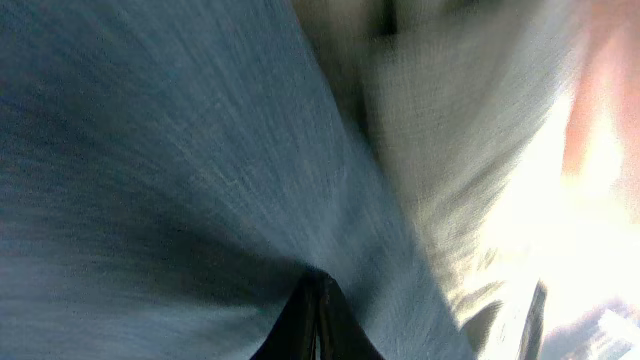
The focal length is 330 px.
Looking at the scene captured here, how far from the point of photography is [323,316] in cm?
7.4

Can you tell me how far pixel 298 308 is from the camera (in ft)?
0.241
